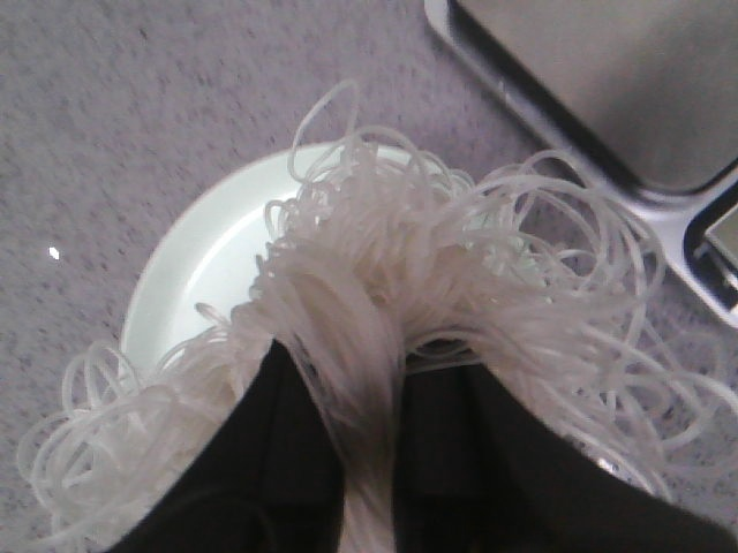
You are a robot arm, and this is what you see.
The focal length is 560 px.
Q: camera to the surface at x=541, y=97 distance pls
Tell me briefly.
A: Maybe 23.1 centimetres.
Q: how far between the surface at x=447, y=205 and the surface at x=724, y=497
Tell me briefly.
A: That's roughly 16.6 centimetres.
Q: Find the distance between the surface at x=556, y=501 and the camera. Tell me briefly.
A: It's about 6.5 centimetres away.
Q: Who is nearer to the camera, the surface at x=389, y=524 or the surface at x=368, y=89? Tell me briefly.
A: Looks like the surface at x=389, y=524.
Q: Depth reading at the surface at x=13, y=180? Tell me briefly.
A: Approximately 30.3 centimetres.
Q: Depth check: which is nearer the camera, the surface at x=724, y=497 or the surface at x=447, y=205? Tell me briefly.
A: The surface at x=447, y=205 is closest.
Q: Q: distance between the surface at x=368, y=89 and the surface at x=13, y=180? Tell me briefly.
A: 19.5 centimetres
